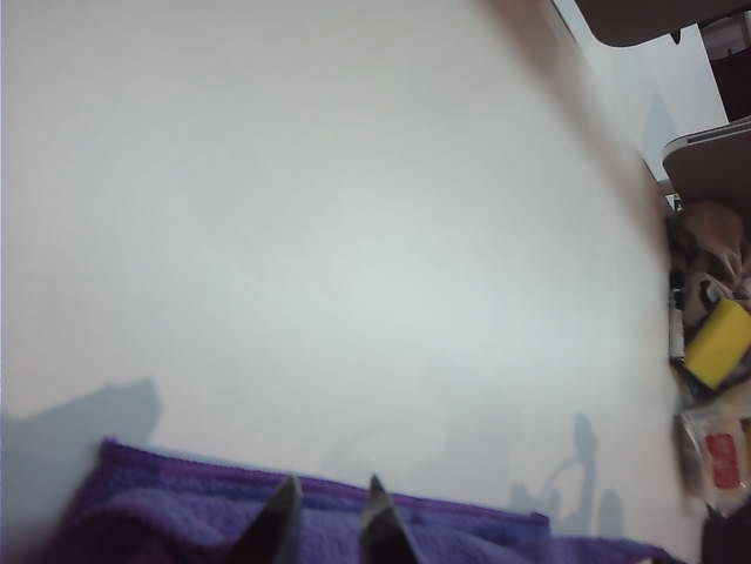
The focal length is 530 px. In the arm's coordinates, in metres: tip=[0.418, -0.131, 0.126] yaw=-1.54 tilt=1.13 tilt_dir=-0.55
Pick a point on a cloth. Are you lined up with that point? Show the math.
Cloth: at (147, 508)
Going straight down, the gripper lands at: (106, 484)
Offset right in the picture: about 0.009 m
Offset up in the picture: about -0.005 m
Picture right, in the arm's axes = (cos(yaw), sin(yaw)) = (cos(-1.54), sin(-1.54)) = (0.031, -1.000)
Picture up, in the arm's axes = (-sin(yaw), cos(yaw)) = (1.000, 0.031)
Move = offset right * picture right + offset up * picture up = 0.009 * (0.031, -1.000) + (-0.005) * (1.000, 0.031) = (-0.005, -0.009) m
New position = tip + move = (0.418, -0.131) + (-0.005, -0.009) = (0.413, -0.140) m
Length of the move = sqrt((-0.005)^2 + (-0.009)^2) = 0.010 m
Lined up (within 0.02 m)? 0.010 < 0.02, so yes
